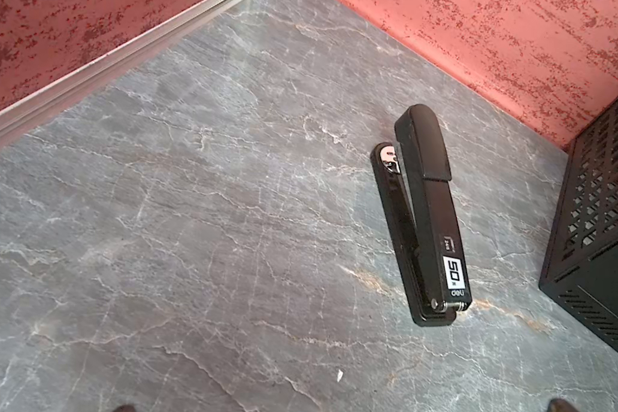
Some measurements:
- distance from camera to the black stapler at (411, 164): 29.5 cm
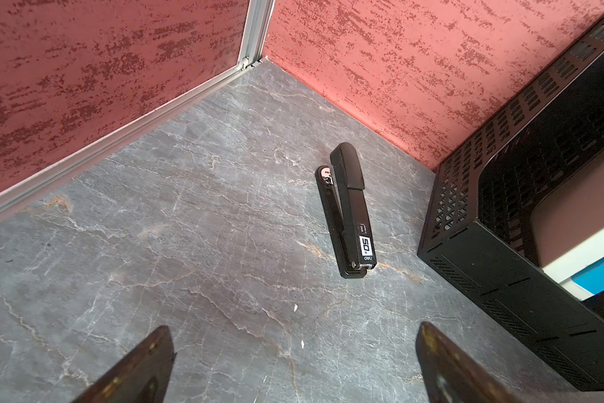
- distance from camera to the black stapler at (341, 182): 28.9 cm
